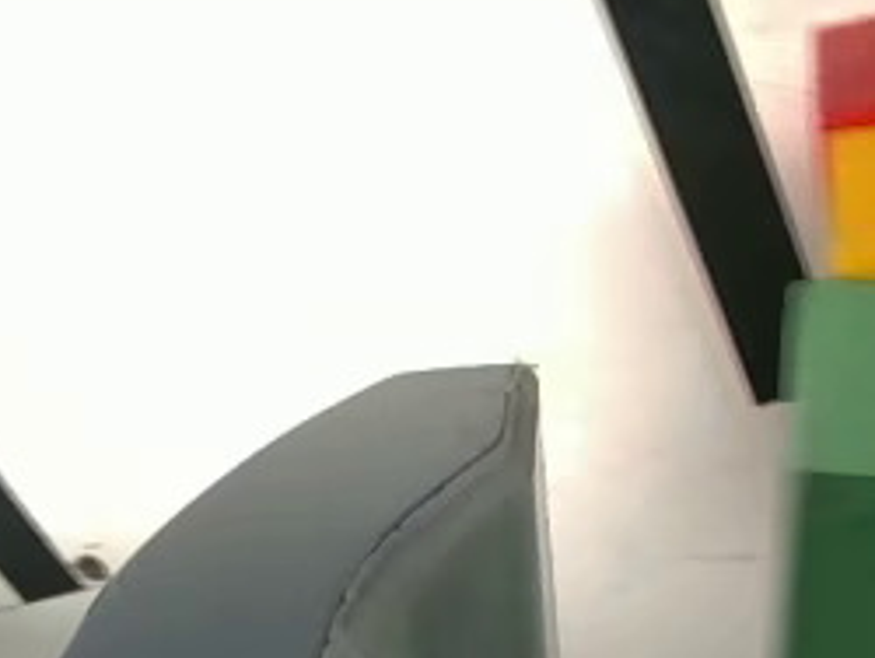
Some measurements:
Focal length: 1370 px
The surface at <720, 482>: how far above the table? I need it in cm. Its height is 0.0 centimetres.
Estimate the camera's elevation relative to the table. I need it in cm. It's 22.9 centimetres up.
